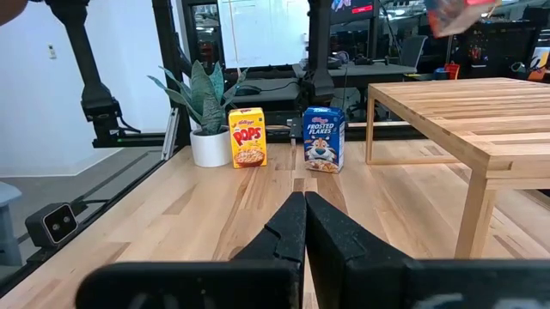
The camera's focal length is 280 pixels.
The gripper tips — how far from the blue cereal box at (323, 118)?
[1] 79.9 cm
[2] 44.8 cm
[2] 44.8 cm
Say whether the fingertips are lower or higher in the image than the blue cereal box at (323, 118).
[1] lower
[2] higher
[1] lower
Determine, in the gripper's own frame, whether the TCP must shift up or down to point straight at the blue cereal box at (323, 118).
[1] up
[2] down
[2] down
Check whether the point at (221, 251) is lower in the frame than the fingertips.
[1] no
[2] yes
[2] yes
